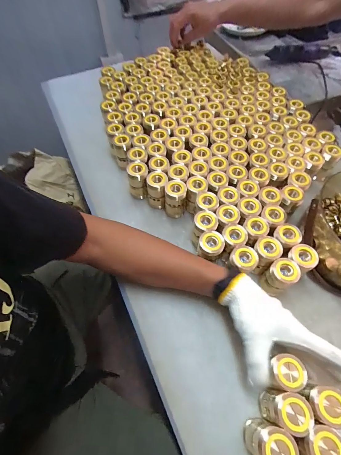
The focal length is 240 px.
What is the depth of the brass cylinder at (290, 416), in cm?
30.2
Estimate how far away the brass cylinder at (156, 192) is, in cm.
47.5
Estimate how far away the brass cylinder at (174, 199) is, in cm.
46.3
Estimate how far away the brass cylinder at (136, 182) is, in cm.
49.0
